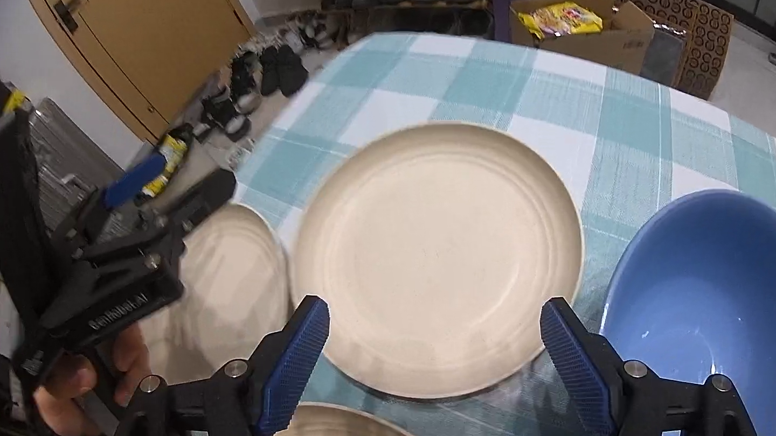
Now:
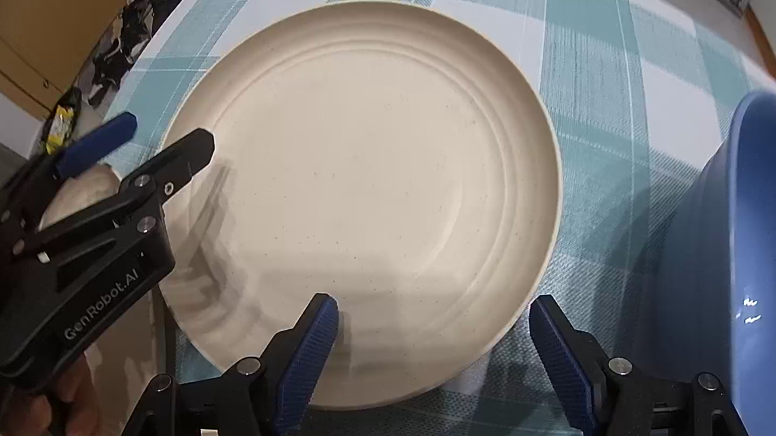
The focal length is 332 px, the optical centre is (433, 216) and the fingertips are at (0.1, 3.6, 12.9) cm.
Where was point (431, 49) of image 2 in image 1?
[506, 163]
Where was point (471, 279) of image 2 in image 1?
[516, 327]
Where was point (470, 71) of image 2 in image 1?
[533, 182]
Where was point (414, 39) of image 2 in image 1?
[494, 154]
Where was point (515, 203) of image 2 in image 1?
[553, 280]
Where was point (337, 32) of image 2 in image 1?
[440, 144]
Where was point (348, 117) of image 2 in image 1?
[447, 209]
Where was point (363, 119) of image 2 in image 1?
[458, 211]
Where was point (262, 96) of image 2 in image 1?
[385, 185]
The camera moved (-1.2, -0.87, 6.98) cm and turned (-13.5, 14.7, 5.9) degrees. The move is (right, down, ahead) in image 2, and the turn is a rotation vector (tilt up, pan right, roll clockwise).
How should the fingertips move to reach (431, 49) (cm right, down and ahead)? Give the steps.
Same point in image 1: (506, 163)
Lens distortion: too large to triangulate
Depth by eye ≈ 15.6 cm
Right of the camera ≈ -0.1 cm
Down from the camera ≈ -8.7 cm
From the fingertips = (right, down, depth) - fingertips = (-0.1, -8.7, 15.6) - (0.1, 3.6, 12.9) = (-0.2, -12.3, 2.7) cm
Between the fingers? no
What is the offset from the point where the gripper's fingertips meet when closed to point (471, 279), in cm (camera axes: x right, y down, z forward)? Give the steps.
Same point in image 1: (516, 327)
Lens distortion: too large to triangulate
Depth by eye ≈ 13.5 cm
Right of the camera = (x - centre x) · depth / focal length = (471 - 433) · 13.5 / 332 = 1.5 cm
Down from the camera = (y - centre y) · depth / focal length = (279 - 216) · 13.5 / 332 = 2.6 cm
From the fingertips = (right, down, depth) - fingertips = (1.5, 2.6, 13.5) - (0.1, 3.6, 12.9) = (1.4, -1.0, 0.6) cm
Between the fingers? maybe
